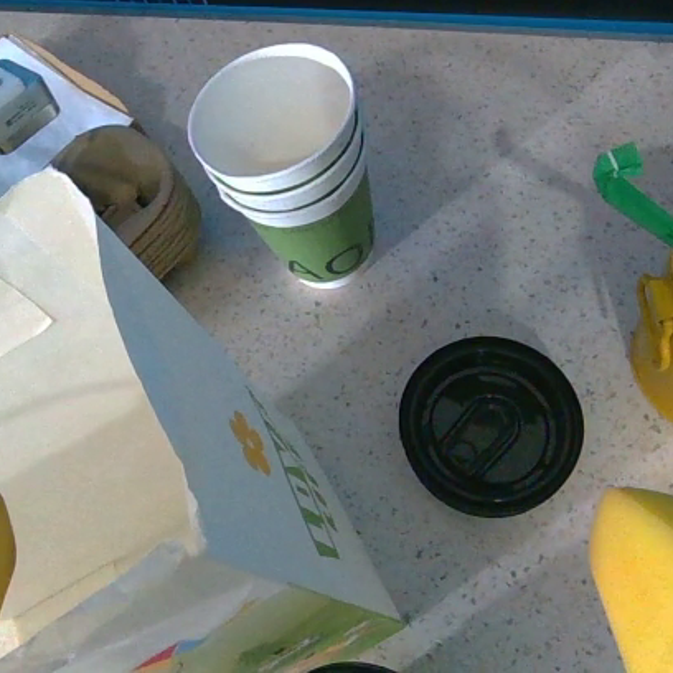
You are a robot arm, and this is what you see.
Q: For someone facing the lens head-on, which arm, left or right, would have to reach across their body to touch the black lid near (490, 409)?
(A) right
(B) left
A: A
Q: If this image is rotated 90 degrees counterclockwise, would the black lid end up above or below the gripper?
(A) below
(B) above
A: B
Q: Pulling the paper bag near (14, 360) toward the side edge of the photo it's farthest from: right or left?
(A) right
(B) left
A: A
Q: With x increasing rightward, is the step dx from the paper bag near (14, 360) to the image centre positive?
(A) no
(B) yes
A: B
